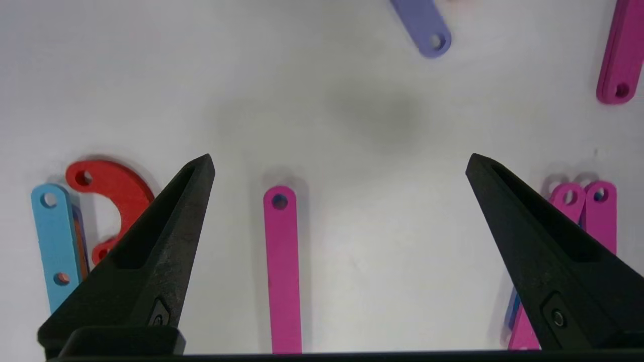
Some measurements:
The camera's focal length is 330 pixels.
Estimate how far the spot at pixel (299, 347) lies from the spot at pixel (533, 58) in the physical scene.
23.8 centimetres
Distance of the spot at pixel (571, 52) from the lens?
19.5 centimetres
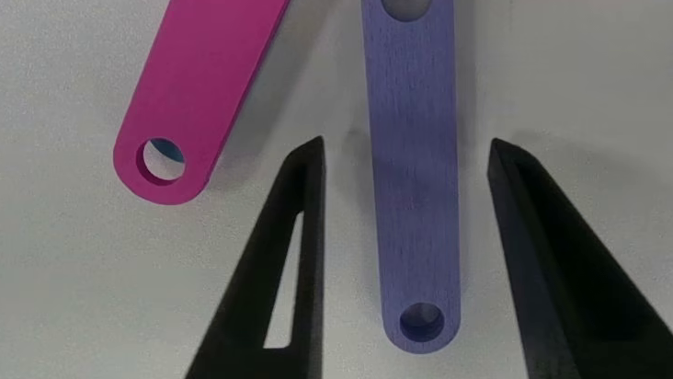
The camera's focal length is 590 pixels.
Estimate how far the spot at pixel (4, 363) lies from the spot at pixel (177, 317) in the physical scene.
4.6 centimetres
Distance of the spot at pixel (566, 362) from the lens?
7.5 centimetres
